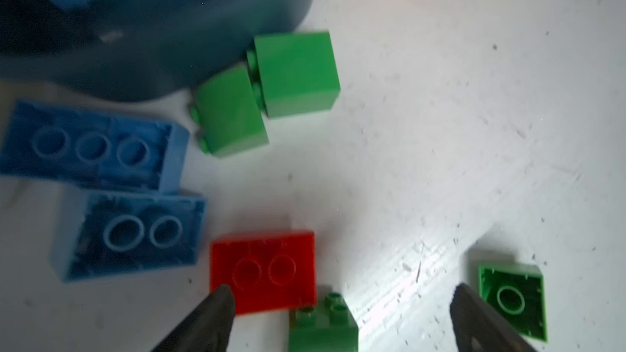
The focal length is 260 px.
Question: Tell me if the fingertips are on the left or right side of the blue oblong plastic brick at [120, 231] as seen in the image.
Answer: right

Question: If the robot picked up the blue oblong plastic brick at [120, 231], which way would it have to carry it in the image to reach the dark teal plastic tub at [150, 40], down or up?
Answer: up

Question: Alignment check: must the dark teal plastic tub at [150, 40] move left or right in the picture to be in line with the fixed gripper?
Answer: right

